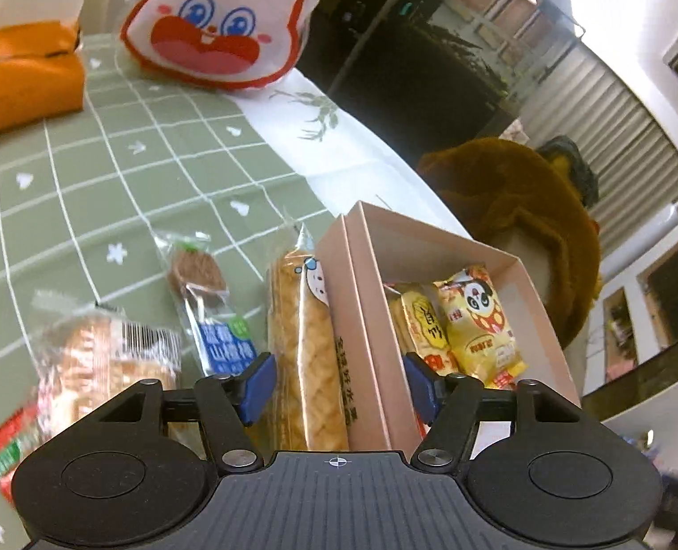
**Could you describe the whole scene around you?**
My gripper is over a table with a green and white checked cloth, where several wrapped snacks are lying. A pink box stands among them with colourful snack packets in it. Behind the table there is something brown and rounded, and a shutter-like ribbed surface.

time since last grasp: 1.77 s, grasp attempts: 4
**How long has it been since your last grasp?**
It has been 1.77 s since my last grasp.

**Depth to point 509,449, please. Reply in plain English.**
The camera sees point 509,449 at a depth of 5.7 centimetres.

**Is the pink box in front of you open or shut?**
The pink box is open at the top.

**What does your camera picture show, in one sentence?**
It shows a two-fingered gripper above a table of packaged snacks, with a pink box holding a few more packets.

